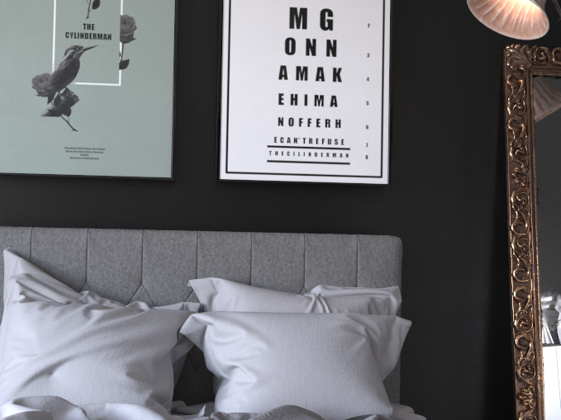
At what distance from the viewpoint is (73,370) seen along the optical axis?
7.82 ft

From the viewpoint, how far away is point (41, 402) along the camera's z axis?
194 cm

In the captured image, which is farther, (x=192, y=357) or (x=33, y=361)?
(x=192, y=357)

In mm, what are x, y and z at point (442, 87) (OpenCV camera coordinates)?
(742, -561, 3457)

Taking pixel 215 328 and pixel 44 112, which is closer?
pixel 215 328

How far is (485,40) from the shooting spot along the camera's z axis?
350cm

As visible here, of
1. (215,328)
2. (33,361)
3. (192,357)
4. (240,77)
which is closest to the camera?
(33,361)

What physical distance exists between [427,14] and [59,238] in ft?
6.41

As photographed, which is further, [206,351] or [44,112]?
[44,112]

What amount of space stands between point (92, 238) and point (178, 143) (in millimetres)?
579

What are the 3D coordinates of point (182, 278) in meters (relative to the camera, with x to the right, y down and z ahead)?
(-0.41, 0.29, 3.04)

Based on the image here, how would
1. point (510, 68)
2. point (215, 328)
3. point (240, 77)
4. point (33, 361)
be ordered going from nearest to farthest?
point (33, 361) < point (215, 328) < point (240, 77) < point (510, 68)

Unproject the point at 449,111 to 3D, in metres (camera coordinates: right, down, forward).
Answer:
(0.78, -0.45, 3.46)

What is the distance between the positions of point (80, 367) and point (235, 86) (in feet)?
4.78

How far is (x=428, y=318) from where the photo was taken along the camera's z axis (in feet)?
11.1

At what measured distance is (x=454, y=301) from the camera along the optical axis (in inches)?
134

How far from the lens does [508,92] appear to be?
11.3ft

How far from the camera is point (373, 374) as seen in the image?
261 centimetres

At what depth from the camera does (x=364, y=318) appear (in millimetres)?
2782

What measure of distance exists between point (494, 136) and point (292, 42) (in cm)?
103

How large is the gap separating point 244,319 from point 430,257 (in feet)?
3.64

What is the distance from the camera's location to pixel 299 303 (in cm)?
293

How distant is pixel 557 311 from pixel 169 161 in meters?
1.84
